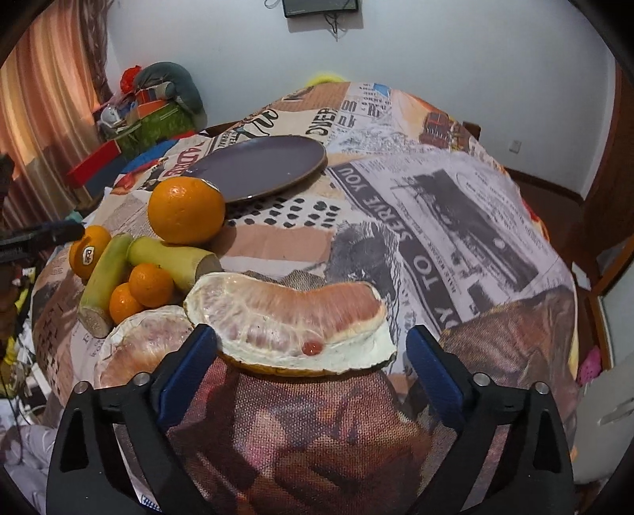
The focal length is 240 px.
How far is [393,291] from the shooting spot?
0.151 meters

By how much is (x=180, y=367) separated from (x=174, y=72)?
1.808 m

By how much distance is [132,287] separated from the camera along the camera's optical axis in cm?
13.2

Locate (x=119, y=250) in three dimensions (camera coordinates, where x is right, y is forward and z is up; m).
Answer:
(-0.183, 0.184, 0.012)

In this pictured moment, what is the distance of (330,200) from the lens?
0.745 ft

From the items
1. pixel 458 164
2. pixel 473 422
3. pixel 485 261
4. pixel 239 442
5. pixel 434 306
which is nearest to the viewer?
pixel 473 422

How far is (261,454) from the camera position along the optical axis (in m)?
0.088

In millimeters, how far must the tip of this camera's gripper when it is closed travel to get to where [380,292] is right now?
52

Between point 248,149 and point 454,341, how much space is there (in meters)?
0.353

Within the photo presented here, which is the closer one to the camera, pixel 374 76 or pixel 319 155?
pixel 319 155

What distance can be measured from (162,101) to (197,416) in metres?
1.813

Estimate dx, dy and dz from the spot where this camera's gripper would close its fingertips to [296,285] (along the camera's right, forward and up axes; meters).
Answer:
(-0.010, 0.033, 0.021)

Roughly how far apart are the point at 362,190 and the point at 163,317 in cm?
20.5

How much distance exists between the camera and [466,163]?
0.900ft

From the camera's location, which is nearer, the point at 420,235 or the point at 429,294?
the point at 429,294

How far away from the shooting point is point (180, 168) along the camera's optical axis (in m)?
0.332

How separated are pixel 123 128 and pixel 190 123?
0.515m

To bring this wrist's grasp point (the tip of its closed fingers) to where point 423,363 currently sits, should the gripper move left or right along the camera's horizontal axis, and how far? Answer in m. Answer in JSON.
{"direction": "right", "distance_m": 0.045}

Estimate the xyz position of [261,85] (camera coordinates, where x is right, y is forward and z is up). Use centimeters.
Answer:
(-30.3, 121.7, 110.2)

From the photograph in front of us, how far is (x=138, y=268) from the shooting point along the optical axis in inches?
5.34

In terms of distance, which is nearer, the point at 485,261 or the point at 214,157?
the point at 485,261

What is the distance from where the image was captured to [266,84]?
1.206 metres

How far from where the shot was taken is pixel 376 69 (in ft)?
3.330

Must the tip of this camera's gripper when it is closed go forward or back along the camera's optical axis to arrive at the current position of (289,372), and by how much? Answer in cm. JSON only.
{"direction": "back", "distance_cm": 1.9}

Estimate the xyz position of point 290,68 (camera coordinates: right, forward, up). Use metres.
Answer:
(-0.114, 1.104, 1.141)

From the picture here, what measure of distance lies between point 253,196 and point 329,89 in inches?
18.54

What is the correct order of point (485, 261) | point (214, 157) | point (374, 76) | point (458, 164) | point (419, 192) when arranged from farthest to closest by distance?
1. point (374, 76)
2. point (214, 157)
3. point (458, 164)
4. point (419, 192)
5. point (485, 261)
